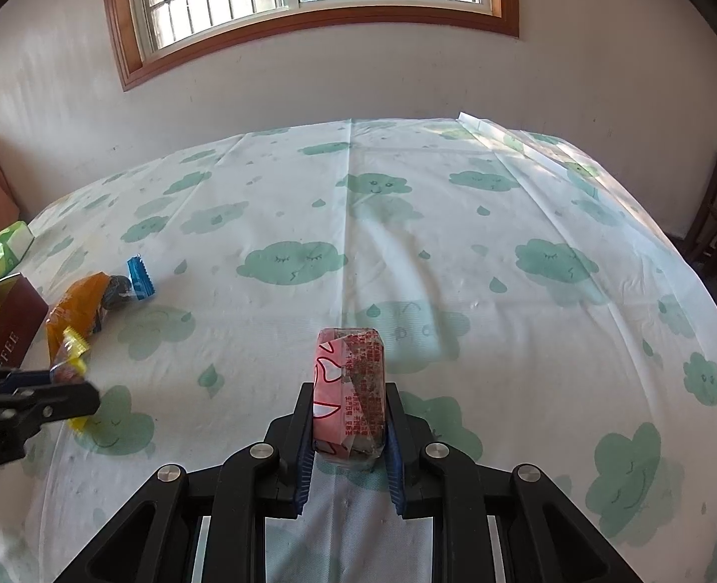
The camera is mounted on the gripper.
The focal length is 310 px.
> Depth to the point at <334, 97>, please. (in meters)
0.933 meters
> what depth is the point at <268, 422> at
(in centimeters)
11.9 centimeters
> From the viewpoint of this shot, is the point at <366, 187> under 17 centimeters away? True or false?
false
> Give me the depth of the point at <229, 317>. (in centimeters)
16.2 centimeters
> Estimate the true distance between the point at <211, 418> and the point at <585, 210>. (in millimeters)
339 millimeters
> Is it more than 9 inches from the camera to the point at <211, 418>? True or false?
false
